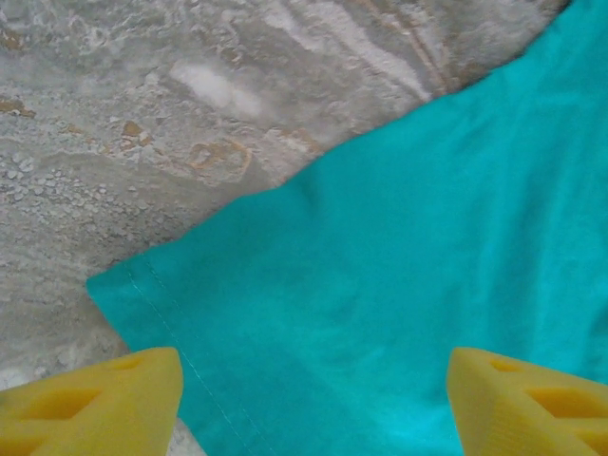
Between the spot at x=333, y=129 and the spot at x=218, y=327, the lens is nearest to the spot at x=218, y=327.
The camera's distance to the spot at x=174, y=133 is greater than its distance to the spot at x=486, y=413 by 5.4 centimeters.
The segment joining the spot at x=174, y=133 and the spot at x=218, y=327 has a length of 6.8 centimeters.
